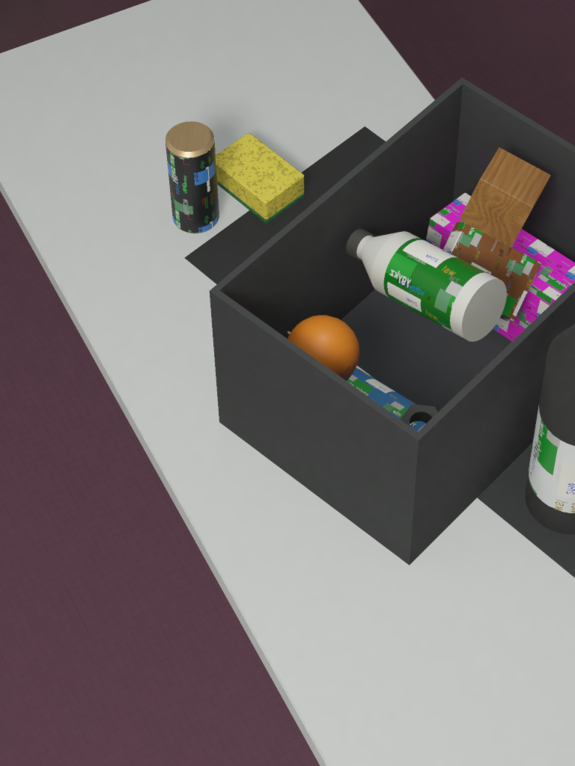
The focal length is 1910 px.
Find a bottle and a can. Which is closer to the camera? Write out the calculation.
Bottle: at (431, 282), depth ~ 186.4 cm
Can: at (192, 176), depth ~ 207.2 cm
Compare the depths: 186.4 < 207.2
Answer: bottle
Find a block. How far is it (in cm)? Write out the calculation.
Location: (504, 197)
Edges: (485, 232), (524, 161)
Size in pixels = sqrt((524 - 485)**2 + (232 - 161)**2) = 81 px
Actual size ~ 8.2 cm
Depth = focal length * actual size / size in pixels = 1910 * 8.2 / 81 = 193.4 cm
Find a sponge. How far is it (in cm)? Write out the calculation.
Location: (258, 177)
Edges: (223, 149), (291, 204)
Size in pixels = sqrt((291 - 223)**2 + (204 - 149)**2) = 87 px
Actual size ~ 10.1 cm
Depth = focal length * actual size / size in pixels = 1910 * 10.1 / 87 = 221.7 cm
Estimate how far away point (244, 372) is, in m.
1.88
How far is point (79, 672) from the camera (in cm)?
285.7
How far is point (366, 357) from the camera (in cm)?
204.3
